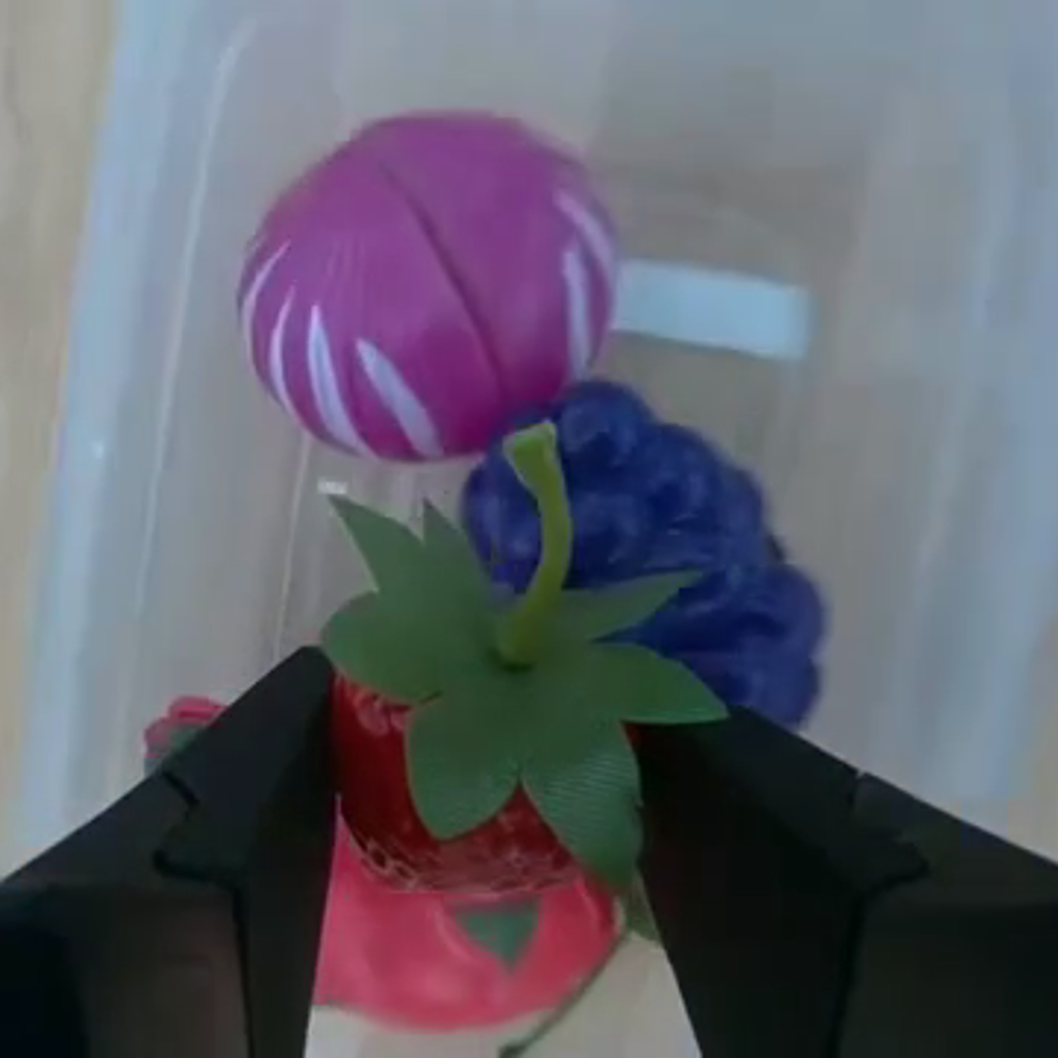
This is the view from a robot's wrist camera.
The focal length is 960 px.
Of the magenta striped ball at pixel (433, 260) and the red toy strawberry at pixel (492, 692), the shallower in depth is the red toy strawberry.
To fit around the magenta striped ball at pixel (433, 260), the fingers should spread 0.05 meters.
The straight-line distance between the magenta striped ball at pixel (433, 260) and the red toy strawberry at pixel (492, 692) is 0.06 meters.
